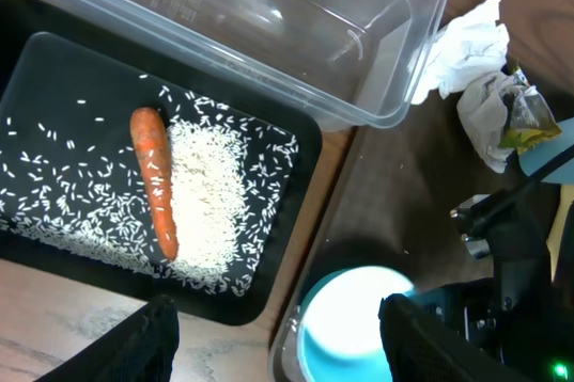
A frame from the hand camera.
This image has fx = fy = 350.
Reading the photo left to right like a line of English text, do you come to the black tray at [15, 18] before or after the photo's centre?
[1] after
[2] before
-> 2
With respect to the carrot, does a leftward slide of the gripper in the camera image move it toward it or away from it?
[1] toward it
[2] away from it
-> 1
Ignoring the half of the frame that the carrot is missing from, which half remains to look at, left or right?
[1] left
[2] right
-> 1
